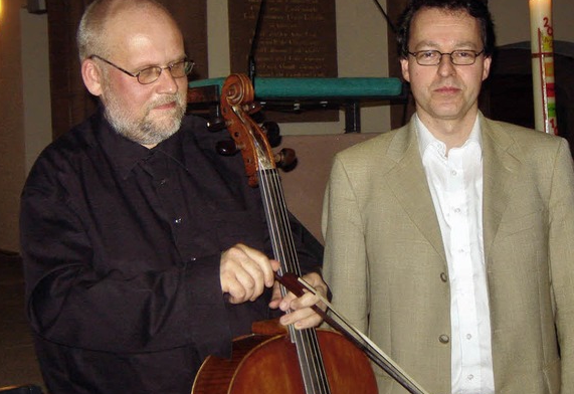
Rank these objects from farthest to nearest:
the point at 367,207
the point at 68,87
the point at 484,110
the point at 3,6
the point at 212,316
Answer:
the point at 3,6 → the point at 484,110 → the point at 68,87 → the point at 367,207 → the point at 212,316

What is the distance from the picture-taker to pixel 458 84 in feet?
6.66

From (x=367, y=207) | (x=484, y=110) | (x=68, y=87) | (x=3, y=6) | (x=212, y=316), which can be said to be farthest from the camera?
(x=3, y=6)

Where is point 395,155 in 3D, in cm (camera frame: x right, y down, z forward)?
(29, -11, 213)

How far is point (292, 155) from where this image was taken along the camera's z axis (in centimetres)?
203

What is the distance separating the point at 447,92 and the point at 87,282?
3.33 feet

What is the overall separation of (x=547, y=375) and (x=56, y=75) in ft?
12.3

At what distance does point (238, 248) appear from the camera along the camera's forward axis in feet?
5.62

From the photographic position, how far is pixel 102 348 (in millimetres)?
1740

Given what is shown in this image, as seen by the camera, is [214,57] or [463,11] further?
[214,57]

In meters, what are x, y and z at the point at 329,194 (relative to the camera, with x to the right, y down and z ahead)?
(0.12, -0.01, 2.18)

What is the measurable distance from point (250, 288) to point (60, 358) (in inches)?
21.6

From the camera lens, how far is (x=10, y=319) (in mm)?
5123

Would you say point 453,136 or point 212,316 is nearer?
point 212,316

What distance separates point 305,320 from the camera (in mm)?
1845

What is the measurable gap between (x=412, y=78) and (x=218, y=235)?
661 millimetres

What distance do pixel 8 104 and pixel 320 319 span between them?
25.6ft

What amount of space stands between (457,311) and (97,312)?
898 mm

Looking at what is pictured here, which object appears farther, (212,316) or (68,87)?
(68,87)

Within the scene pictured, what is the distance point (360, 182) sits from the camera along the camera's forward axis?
2.11 metres

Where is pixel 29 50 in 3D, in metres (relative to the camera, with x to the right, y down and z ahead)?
(-2.75, -1.56, 8.40)

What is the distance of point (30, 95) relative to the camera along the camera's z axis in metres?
8.44

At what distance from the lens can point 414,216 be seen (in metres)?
2.02
